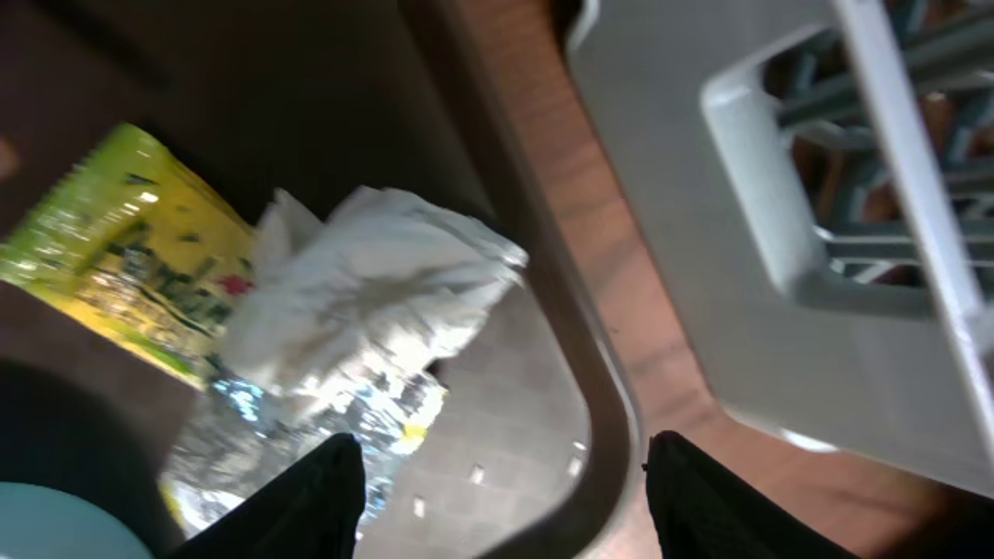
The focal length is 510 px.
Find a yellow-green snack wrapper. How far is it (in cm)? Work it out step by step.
Location: (129, 247)
Edges: (95, 329), (185, 170)
Span in pixels = √((185 − 95)² + (329 − 170)²) = 183 px
True span ≈ 5.3 cm
Distance from the camera = focal length × true span ÷ span in pixels = 510 × 5.3 ÷ 183 = 14.8 cm
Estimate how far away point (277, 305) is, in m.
0.14
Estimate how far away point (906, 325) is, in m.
0.11
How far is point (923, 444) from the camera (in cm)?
11.7
